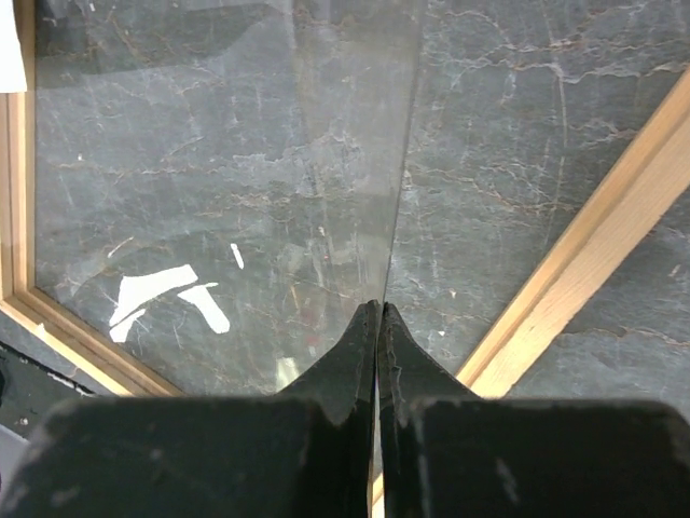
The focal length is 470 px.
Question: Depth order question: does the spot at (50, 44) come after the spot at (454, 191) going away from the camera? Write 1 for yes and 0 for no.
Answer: 1

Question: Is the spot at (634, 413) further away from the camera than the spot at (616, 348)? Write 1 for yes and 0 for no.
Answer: 0

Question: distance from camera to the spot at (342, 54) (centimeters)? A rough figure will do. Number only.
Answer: 20

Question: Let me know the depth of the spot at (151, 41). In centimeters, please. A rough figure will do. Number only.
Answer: 24

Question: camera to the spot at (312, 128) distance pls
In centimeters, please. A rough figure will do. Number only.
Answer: 22

